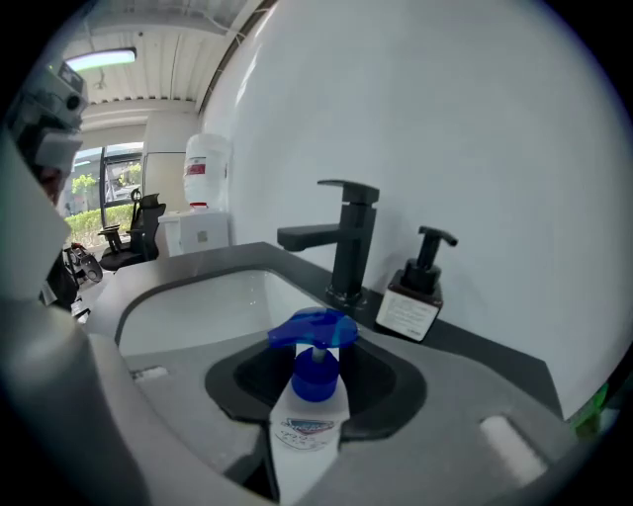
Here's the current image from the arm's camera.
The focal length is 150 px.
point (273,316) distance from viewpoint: 30.3 cm.
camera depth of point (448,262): 18.1 cm.
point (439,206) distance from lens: 17.8 cm.
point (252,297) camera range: 31.2 cm.
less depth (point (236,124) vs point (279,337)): Point (279,337).
